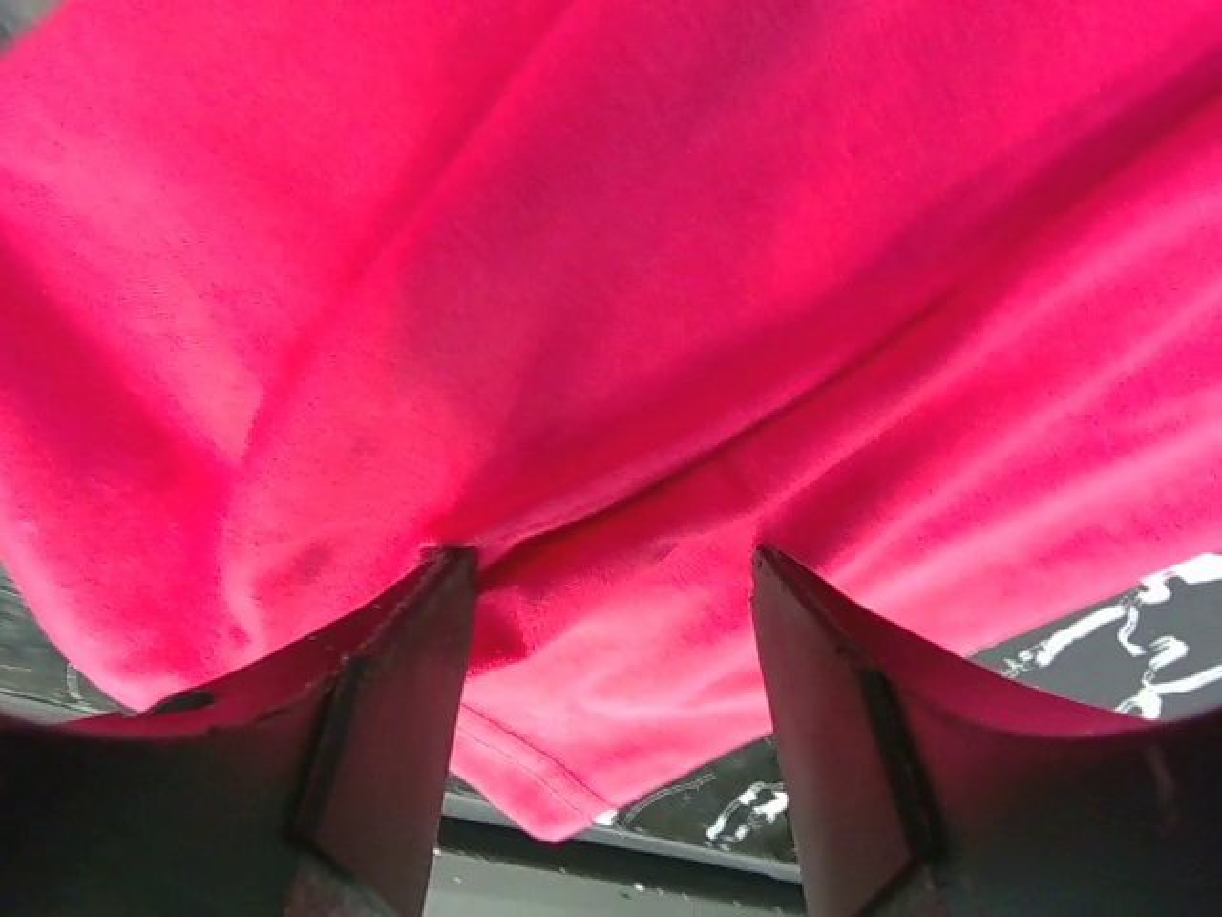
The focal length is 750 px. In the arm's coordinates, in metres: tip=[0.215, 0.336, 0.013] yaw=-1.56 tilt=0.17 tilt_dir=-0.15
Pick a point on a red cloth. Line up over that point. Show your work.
Red cloth: at (613, 295)
Spot straight below the gripper: (609, 564)
Offset right in the image ≈ 0.002 m
Offset up in the image ≈ 0.061 m
Image right, in the arm's axes = (cos(yaw), sin(yaw)) = (cos(-1.56), sin(-1.56)) = (0.011, -1.000)
Image up, in the arm's axes = (-sin(yaw), cos(yaw)) = (1.000, 0.011)
Move = offset right * image right + offset up * image up = 0.002 * (0.011, -1.000) + 0.061 * (1.000, 0.011) = (0.061, -0.001) m
Target = tip + move = (0.215, 0.336) + (0.061, -0.001) = (0.276, 0.335) m
Length of the move = sqrt(0.061^2 + (-0.001)^2) = 0.061 m
Lined up before moving (within 0.02 m)? 0.061 >= 0.02, so no
